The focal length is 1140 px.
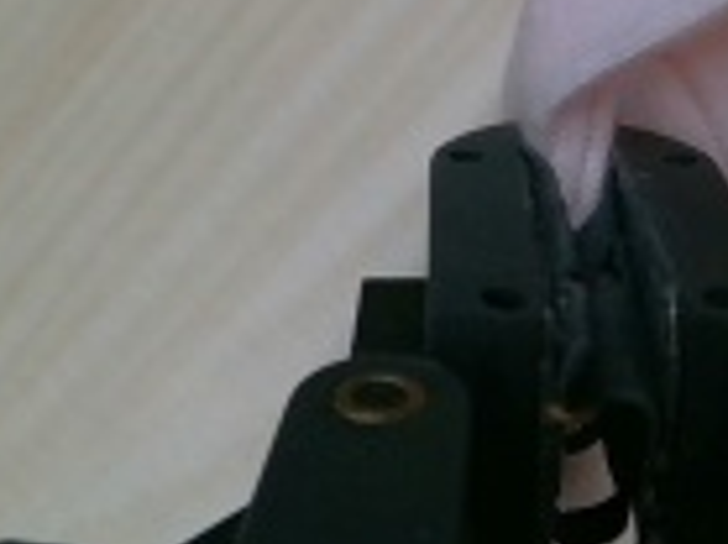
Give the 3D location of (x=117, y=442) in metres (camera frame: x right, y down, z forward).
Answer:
(-0.035, 0.024, 0.169)

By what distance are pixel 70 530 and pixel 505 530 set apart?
0.346ft

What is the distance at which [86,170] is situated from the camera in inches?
7.30

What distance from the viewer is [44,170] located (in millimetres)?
188

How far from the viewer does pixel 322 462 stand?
6.4 cm

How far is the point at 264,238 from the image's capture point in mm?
170

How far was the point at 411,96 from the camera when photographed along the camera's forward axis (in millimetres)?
169

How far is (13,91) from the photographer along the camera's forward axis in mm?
196

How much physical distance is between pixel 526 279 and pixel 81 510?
10.8 cm

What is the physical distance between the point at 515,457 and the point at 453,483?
1.5cm

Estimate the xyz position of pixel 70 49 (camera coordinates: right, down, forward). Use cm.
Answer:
(-4.9, -3.8, 19.4)

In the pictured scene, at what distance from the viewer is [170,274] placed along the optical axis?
17.4cm

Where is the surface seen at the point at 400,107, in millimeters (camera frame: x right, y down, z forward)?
(6, -25, 169)

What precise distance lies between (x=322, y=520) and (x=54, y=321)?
0.417ft

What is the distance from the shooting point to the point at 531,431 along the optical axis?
75 mm

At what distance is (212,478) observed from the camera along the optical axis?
162mm
